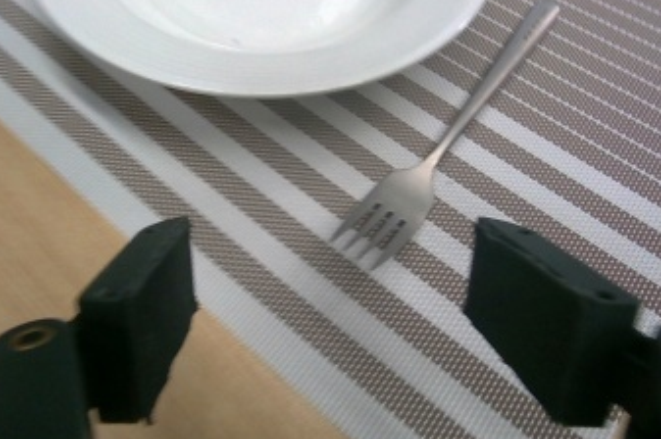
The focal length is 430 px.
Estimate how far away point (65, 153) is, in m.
0.181
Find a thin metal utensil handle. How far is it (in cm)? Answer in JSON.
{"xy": [534, 24], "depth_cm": 20.9}
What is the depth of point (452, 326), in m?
0.155
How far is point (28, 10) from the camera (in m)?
0.215
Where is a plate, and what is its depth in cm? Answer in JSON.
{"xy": [326, 30], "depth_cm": 20.5}
